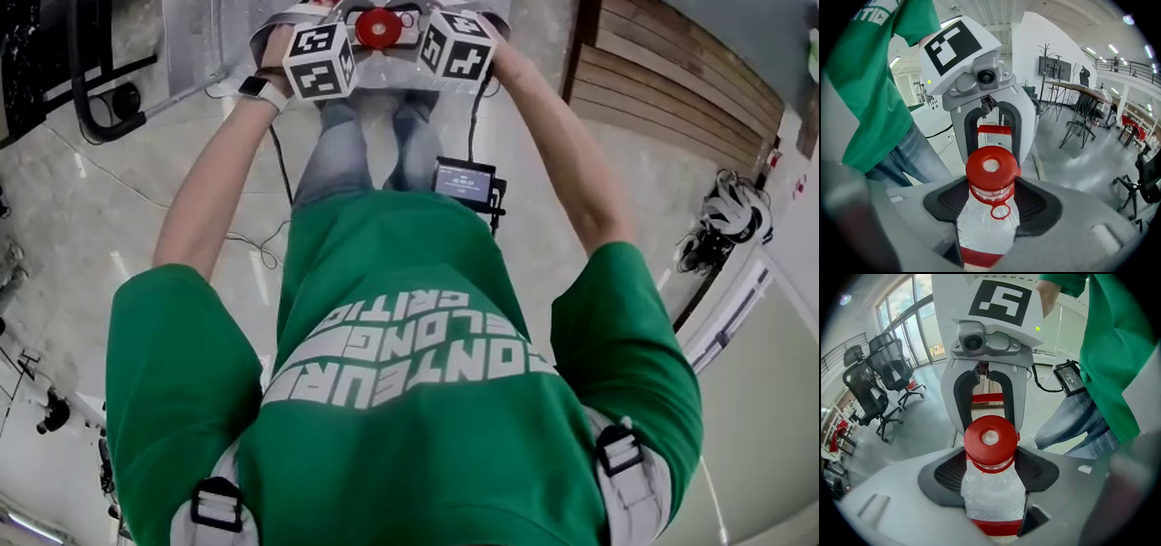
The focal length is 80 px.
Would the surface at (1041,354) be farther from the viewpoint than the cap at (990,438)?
Yep
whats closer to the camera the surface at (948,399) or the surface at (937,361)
It's the surface at (948,399).
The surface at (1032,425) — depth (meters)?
1.06 meters or so.
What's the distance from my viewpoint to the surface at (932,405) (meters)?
Somewhere near 1.03 meters.
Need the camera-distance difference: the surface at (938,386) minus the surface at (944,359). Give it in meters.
Approximately -1.37 meters.
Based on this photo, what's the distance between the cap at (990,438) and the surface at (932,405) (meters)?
Close to 1.28 meters.
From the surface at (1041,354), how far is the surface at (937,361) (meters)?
Just about 4.29 meters.
